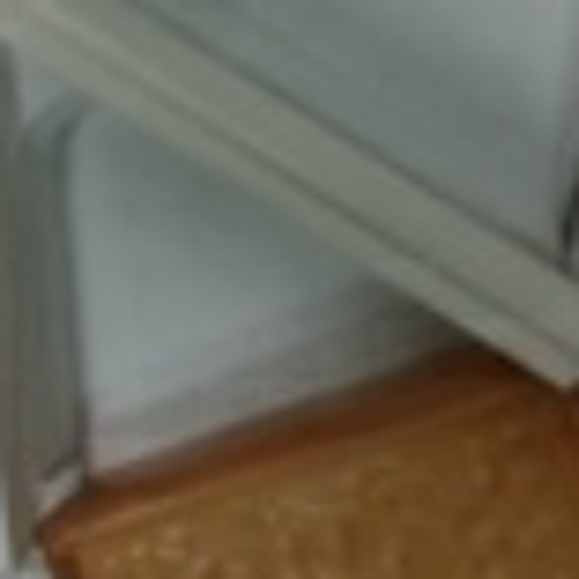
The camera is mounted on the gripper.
is point (x=241, y=63) more distant from the lens than point (x=100, y=486)
Write 1 for yes and 0 for no.
Answer:
0
If you stretched a string from point (x=11, y=553) straight to point (x=285, y=293), how long would it be?
Answer:
0.053 m.
What distance separates point (x=152, y=144) from the camera?
Answer:
0.144 m.
How far does the camera sit from point (x=285, y=293)?
Answer:
0.150 m.
Say the depth of point (x=330, y=389).
Answer:
0.153 m.
Compute the depth of point (x=159, y=11) in camera coordinates.
Answer:
0.131 m.
